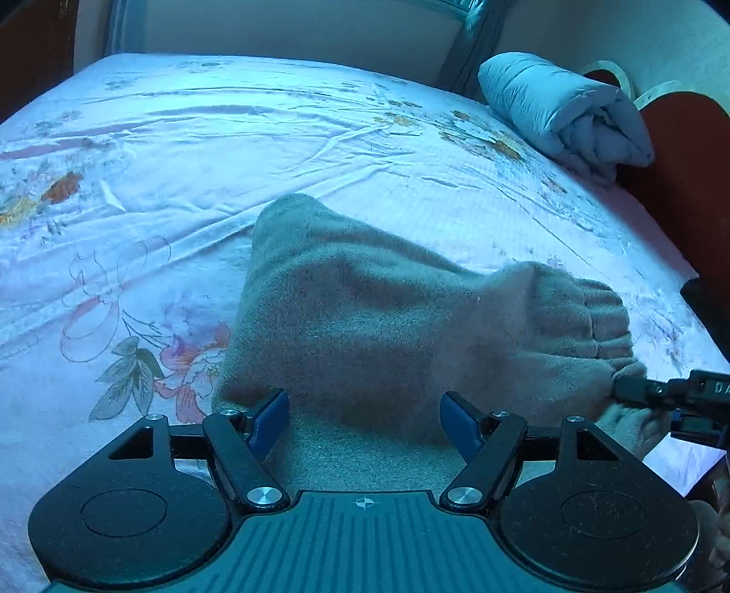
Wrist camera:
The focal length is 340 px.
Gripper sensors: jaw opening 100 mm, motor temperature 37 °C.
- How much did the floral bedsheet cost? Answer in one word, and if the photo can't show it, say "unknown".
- Unknown
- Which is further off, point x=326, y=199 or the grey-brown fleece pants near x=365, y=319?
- Point x=326, y=199 is more distant.
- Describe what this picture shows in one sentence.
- A folded grey fleece garment lies on a bed with a floral sheet, with a rolled quilt in the background and black gripper jaws in the foreground.
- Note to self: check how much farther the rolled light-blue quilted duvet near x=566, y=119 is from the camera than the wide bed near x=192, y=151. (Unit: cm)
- I'd say 36.6 cm.
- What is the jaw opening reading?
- The jaw opening reading is 100 mm.
